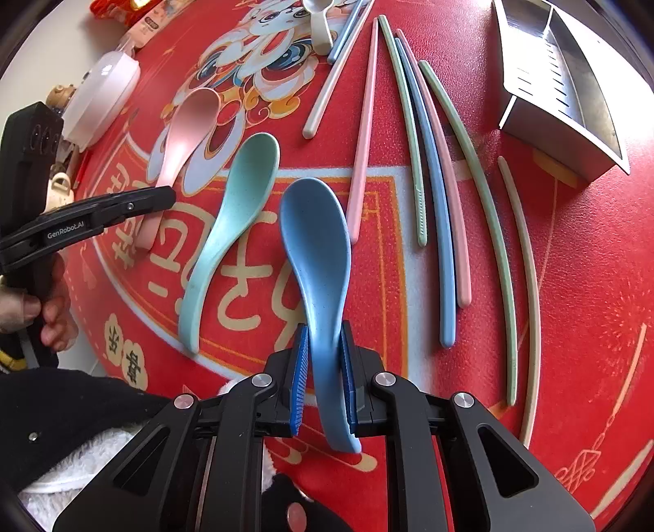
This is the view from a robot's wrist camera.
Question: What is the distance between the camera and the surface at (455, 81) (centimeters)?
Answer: Approximately 12.1 centimeters.

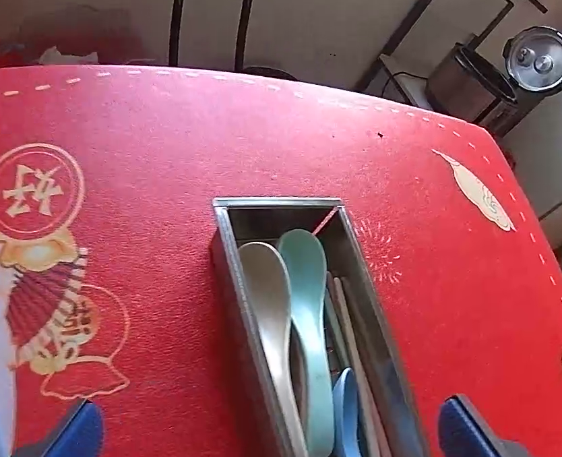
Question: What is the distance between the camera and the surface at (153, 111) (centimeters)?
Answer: Approximately 32.7 centimeters.

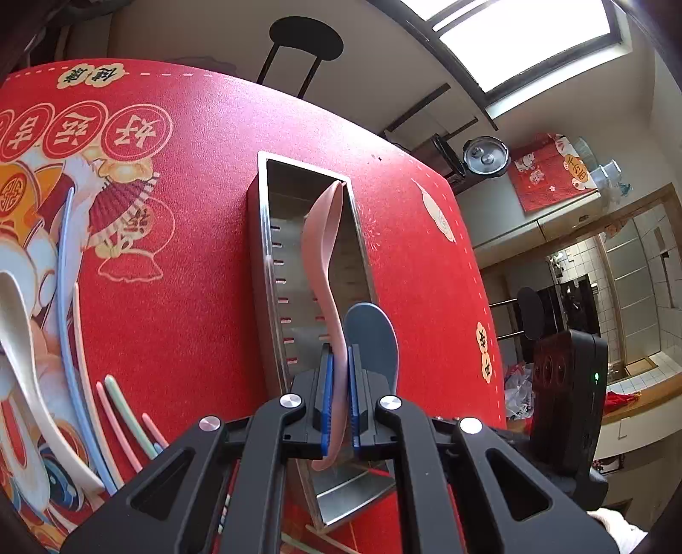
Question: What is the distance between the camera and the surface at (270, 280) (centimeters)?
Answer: Approximately 15.8 centimeters.

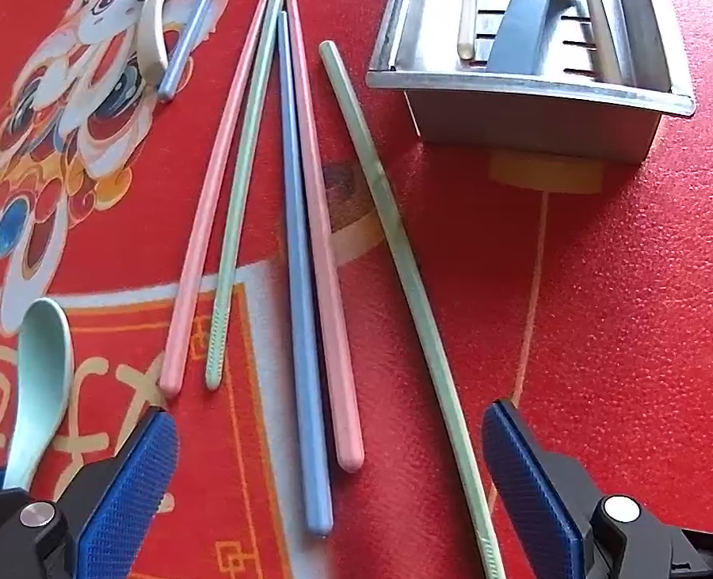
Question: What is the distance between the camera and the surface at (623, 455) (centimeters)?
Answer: Approximately 12.2 centimeters.

